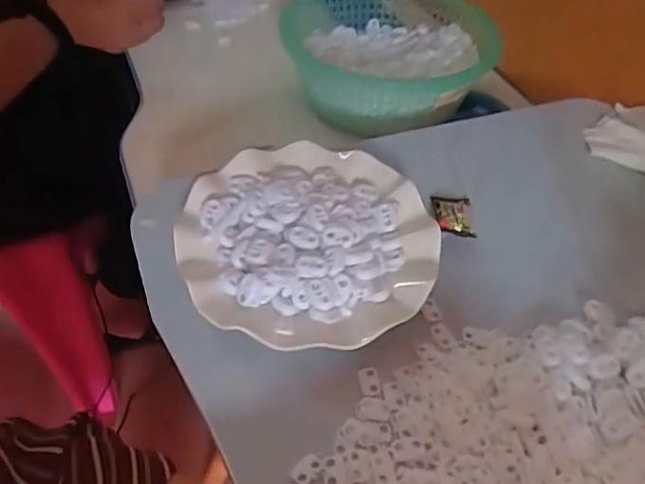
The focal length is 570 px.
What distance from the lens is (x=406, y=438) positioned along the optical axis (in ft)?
1.082

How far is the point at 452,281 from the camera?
0.406 metres

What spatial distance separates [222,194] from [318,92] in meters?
0.218

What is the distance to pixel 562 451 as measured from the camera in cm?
32.2

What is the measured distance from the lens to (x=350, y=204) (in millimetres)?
416

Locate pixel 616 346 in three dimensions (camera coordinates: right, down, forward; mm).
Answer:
(188, 67, 364)

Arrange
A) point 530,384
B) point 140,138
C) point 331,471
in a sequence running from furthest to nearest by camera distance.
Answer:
point 140,138
point 530,384
point 331,471

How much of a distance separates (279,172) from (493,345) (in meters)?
0.197

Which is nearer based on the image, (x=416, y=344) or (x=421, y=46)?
(x=416, y=344)

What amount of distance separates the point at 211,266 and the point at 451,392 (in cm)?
17.5

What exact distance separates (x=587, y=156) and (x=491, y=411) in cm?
27.7

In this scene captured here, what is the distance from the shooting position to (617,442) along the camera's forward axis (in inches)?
12.85

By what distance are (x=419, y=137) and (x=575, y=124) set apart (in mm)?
150

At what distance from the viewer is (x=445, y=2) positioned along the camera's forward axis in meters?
0.666

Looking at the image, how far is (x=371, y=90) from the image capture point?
562 mm

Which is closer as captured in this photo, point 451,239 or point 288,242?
point 288,242

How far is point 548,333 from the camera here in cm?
37.7

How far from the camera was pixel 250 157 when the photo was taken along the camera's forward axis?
1.430 ft

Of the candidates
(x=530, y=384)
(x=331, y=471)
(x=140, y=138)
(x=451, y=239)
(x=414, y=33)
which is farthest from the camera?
(x=414, y=33)

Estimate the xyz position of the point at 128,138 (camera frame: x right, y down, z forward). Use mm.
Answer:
(-203, -108, 595)

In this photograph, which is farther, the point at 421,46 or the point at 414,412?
the point at 421,46

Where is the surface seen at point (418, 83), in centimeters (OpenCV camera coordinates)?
(9.2, -15.2, 54.6)

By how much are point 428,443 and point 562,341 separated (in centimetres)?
11.5
